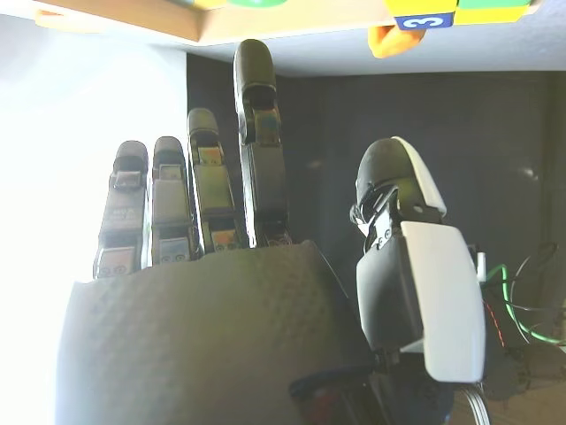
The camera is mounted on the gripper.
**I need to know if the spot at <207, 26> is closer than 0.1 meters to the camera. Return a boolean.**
False

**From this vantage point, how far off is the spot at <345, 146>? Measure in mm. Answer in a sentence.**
The distance from the camera to the spot at <345, 146> is 656 millimeters.

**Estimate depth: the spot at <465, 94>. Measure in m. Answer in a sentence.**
The estimated depth of the spot at <465, 94> from the camera is 0.572 meters.

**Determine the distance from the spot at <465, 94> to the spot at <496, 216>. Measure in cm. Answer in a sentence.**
The straight-line distance between the spot at <465, 94> and the spot at <496, 216> is 29.1 centimeters.

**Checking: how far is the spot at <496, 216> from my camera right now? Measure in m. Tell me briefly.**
The depth of the spot at <496, 216> is 0.643 meters.

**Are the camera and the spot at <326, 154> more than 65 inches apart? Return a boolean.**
False

